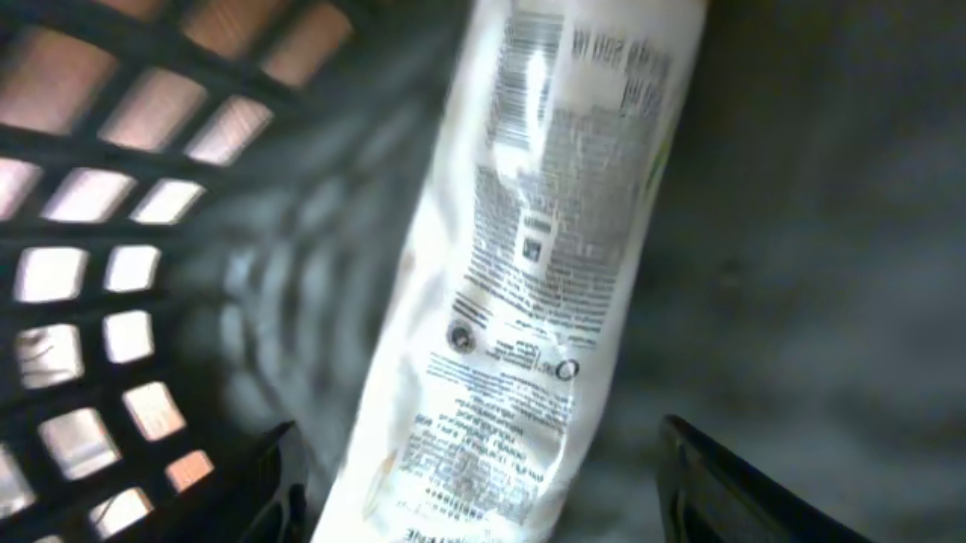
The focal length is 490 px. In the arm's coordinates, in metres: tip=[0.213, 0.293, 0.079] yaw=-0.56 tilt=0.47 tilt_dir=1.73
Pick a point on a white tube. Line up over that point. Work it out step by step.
White tube: pixel (488, 383)
Where the gripper would land: (511, 403)
Offset right in the image ≈ -0.006 m
Offset up in the image ≈ 0.004 m
Image right, in the arm's axes = (cos(yaw), sin(yaw)) = (cos(-0.56), sin(-0.56)) = (0.847, -0.531)
Image up, in the arm's axes = (-sin(yaw), cos(yaw)) = (0.531, 0.847)
Move = offset right × image right + offset up × image up = -0.006 × (0.847, -0.531) + 0.004 × (0.531, 0.847) = (-0.003, 0.007) m
Goal = tip + move = (0.213, 0.293) + (-0.003, 0.007) = (0.210, 0.300) m
Distance to move = √((-0.003)² + 0.007²) = 0.008 m
Lined up before the move (within 0.02 m)? 0.008 < 0.02, so yes
